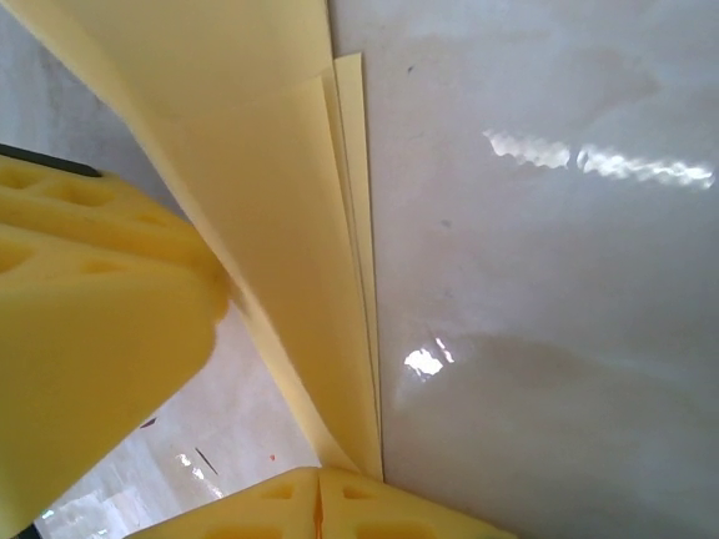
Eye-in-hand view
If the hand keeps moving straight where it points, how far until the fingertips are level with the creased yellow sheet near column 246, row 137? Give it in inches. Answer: 0.4 in more.
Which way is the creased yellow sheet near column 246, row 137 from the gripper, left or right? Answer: Left, as far as I can tell.
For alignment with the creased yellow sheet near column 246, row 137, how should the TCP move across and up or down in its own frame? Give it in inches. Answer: The gripper should go 0.5 in to the left and 2.5 in up.
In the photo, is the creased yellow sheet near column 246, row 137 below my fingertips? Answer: No.
